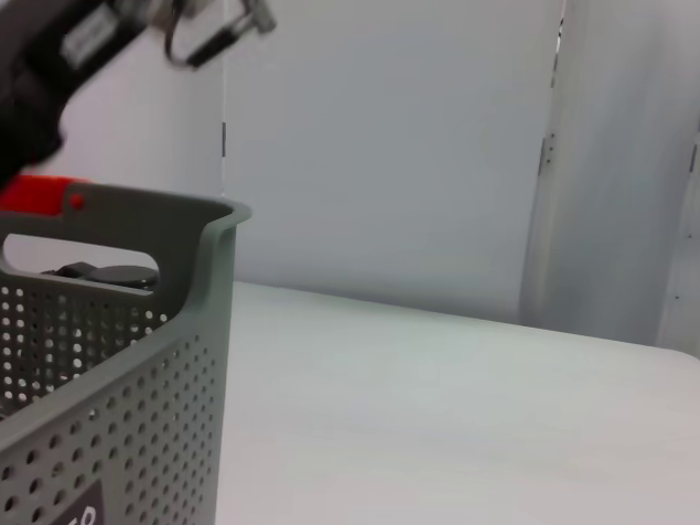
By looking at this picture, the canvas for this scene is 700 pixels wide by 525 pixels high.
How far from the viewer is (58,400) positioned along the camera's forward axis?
0.213 m

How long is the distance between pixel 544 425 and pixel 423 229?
0.337 meters

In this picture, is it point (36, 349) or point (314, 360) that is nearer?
point (36, 349)

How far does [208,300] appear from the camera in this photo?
305mm

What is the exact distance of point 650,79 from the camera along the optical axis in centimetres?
77.8

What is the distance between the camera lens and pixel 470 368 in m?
0.656

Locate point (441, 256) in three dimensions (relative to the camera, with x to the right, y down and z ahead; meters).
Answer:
(0.114, -0.008, 0.839)

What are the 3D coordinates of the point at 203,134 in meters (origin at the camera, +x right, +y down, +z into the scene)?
(-0.178, -0.156, 0.817)

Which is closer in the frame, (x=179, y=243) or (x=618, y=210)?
(x=179, y=243)

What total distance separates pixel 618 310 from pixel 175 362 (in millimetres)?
699

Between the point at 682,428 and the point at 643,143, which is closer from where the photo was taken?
the point at 682,428

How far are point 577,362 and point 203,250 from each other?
50.8 centimetres

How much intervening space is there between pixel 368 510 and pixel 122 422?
21.8 cm

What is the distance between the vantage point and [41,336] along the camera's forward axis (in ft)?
1.403

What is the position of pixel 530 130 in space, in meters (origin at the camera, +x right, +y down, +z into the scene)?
(0.209, -0.152, 0.784)

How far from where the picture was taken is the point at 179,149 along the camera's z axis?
2.516 feet

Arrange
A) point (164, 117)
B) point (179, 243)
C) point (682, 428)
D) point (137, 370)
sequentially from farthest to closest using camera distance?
point (164, 117), point (682, 428), point (179, 243), point (137, 370)

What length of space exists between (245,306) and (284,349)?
137 millimetres

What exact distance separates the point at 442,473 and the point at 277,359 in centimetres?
22.5

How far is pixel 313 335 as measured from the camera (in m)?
0.712

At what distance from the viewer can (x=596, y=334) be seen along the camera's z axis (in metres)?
0.865

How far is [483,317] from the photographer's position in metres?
0.848

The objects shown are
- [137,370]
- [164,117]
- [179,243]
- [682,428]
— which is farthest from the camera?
[164,117]
